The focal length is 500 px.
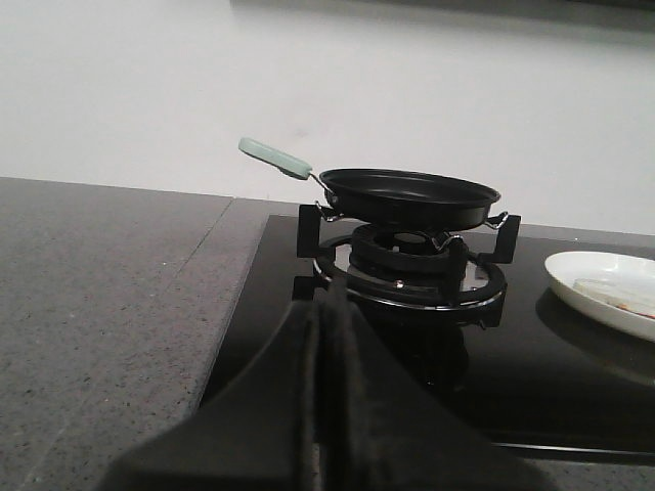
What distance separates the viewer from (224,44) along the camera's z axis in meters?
0.67

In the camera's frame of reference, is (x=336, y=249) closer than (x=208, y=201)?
Yes

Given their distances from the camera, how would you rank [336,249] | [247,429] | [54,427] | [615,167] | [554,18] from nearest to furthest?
[247,429]
[54,427]
[336,249]
[554,18]
[615,167]

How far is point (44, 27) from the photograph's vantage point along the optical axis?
660 mm

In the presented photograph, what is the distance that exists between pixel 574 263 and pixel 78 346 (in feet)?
1.47

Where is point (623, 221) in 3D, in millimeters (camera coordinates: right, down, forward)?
(448, -2, 768)

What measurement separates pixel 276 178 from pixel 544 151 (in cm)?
39.1

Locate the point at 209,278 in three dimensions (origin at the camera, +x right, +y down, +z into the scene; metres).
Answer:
(-0.103, 0.048, 0.435)

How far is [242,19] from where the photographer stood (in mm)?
666

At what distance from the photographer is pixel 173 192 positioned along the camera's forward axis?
0.73m

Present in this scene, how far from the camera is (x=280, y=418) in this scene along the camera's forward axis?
0.07 m

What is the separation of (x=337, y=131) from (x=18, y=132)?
441 mm

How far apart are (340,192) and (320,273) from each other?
7.6 centimetres

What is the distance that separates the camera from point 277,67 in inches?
26.97

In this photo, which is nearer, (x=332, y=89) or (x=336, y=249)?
(x=336, y=249)

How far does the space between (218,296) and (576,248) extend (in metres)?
0.47

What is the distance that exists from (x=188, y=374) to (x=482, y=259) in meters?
0.31

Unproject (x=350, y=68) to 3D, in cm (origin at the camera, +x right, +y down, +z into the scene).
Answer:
(3.0, -21.2, 68.8)

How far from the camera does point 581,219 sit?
766 millimetres

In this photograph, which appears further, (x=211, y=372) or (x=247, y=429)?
(x=211, y=372)

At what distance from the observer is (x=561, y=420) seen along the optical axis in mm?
279

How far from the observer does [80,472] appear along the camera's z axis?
21.8cm

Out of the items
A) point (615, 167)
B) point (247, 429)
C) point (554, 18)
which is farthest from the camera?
point (615, 167)
